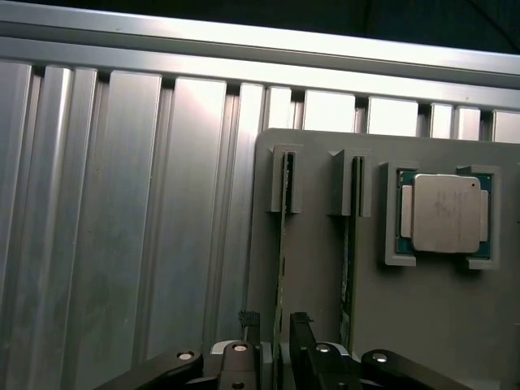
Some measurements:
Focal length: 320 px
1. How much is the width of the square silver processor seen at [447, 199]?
roughly 3.7 cm
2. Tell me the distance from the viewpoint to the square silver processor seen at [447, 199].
roughly 17.3 cm
